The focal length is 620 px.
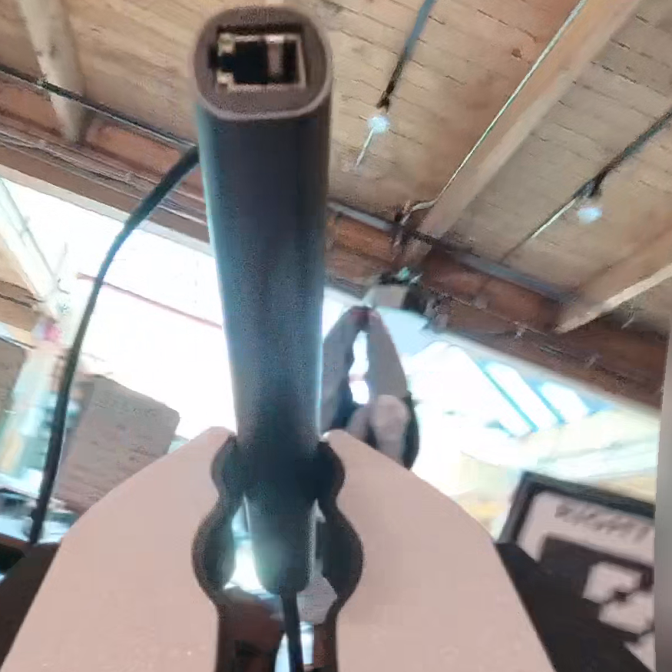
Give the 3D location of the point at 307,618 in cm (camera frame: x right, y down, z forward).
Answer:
(-1.4, 14.0, 27.5)

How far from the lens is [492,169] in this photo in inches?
138.24

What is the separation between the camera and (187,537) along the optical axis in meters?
0.09

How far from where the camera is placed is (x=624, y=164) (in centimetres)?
363.5

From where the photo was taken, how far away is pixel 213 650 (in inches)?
2.67

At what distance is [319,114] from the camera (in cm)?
7.9

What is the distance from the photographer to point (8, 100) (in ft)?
15.13

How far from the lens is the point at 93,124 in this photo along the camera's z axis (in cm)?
469.8

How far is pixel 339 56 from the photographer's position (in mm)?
3566

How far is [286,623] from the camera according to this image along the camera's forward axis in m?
0.16
